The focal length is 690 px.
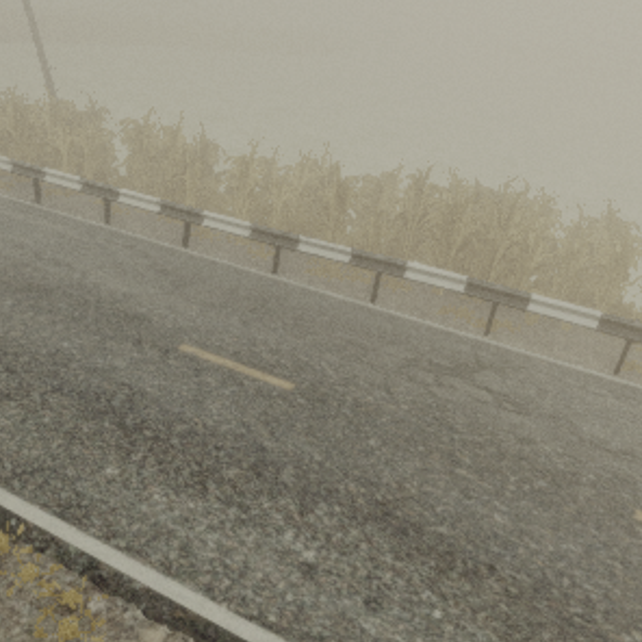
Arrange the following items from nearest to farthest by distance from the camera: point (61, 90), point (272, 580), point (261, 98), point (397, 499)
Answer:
1. point (272, 580)
2. point (397, 499)
3. point (61, 90)
4. point (261, 98)

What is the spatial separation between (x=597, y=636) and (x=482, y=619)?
0.96m

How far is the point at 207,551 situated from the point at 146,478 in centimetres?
120

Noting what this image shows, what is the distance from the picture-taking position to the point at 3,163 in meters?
14.9

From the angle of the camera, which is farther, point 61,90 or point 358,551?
point 61,90

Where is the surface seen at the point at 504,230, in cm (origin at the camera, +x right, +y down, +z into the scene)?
(318, -154, 1324)

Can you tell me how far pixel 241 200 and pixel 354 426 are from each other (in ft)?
26.4

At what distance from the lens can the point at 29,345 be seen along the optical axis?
894cm

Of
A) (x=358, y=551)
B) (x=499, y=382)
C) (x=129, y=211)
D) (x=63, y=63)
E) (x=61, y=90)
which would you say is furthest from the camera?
(x=63, y=63)

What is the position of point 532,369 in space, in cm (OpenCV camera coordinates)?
(305, 77, 1076)

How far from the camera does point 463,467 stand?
313 inches

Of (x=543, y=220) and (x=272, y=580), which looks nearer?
(x=272, y=580)

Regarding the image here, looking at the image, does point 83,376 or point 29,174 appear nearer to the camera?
point 83,376

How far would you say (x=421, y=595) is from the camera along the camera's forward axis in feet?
20.0

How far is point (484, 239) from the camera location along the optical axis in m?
13.4

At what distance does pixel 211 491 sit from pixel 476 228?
7.98 m

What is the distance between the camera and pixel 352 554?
643 cm

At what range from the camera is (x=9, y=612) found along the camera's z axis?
5.35 metres
